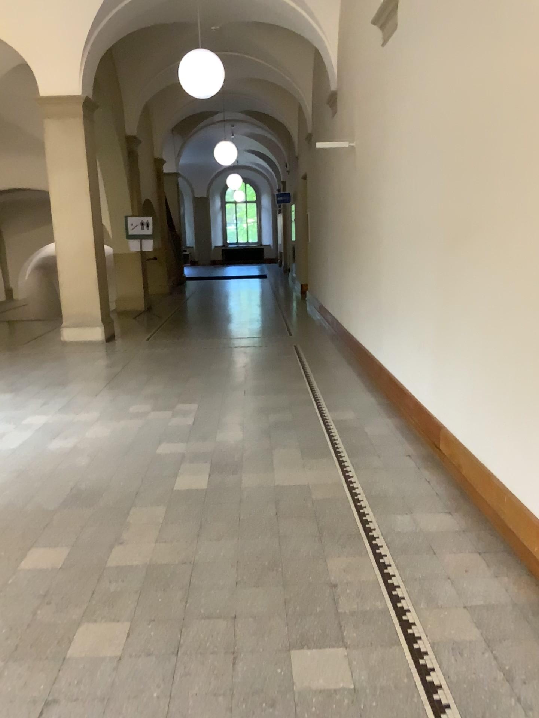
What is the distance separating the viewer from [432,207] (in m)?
3.89

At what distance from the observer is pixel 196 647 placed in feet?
7.09

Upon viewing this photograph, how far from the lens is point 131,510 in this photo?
3234 mm

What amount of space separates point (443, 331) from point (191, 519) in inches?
75.2

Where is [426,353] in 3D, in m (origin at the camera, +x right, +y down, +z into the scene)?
(1.10, 0.02, 4.15)

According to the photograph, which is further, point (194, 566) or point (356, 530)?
point (356, 530)

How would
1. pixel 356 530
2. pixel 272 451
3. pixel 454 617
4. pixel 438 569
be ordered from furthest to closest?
pixel 272 451 > pixel 356 530 > pixel 438 569 > pixel 454 617

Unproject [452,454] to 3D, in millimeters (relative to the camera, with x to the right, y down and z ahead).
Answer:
(1079, 607, 3525)

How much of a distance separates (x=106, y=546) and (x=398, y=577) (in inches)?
53.6

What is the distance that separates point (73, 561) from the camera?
2.74 metres

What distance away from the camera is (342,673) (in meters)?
2.01

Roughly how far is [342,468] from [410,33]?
3123 mm

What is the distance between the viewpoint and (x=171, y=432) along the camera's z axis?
448cm

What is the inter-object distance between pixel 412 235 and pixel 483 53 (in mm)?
1538

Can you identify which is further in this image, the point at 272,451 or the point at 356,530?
the point at 272,451

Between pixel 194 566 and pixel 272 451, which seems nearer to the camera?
pixel 194 566

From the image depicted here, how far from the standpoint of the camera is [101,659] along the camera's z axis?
6.94 ft

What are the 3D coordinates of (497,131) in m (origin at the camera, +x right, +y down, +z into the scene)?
(1.08, -1.04, 2.84)

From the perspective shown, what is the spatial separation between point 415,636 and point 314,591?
0.46 metres

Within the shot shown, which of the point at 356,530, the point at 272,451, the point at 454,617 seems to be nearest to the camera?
the point at 454,617

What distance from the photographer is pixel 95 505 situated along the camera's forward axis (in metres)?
3.31

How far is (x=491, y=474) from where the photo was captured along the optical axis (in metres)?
3.03

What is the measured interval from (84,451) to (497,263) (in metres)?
2.89
